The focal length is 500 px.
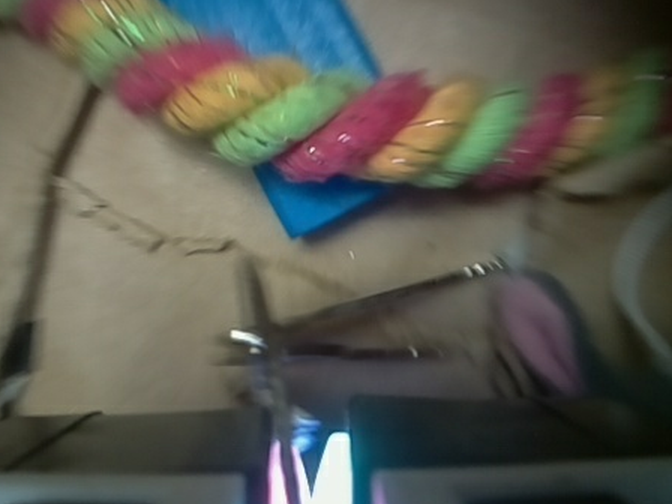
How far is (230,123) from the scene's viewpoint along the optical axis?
0.076 m

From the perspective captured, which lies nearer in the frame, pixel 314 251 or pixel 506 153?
pixel 506 153

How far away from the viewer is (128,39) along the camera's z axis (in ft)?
0.252

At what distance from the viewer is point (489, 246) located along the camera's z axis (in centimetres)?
10.9

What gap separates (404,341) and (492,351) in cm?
2.0

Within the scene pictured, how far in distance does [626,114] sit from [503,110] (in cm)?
2.3

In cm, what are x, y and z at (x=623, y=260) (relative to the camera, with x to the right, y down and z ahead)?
(5.9, 0.2, 10.4)

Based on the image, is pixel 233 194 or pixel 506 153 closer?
pixel 506 153

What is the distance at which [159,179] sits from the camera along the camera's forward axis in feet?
0.356

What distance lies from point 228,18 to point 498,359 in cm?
8.9

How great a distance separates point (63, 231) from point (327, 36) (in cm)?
7.2

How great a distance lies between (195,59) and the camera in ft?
0.243

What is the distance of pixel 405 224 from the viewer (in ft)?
0.356

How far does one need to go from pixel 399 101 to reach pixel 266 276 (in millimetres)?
52

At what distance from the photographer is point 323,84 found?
0.242ft

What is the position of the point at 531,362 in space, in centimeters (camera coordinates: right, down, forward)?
(4.2, 2.4, 10.9)

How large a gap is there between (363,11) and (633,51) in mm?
54

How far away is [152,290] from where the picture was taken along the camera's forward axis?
0.362ft

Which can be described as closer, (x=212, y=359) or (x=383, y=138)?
(x=383, y=138)

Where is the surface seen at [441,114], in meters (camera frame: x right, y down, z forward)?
(0.016, -0.021, 0.076)

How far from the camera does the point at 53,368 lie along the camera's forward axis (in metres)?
0.111
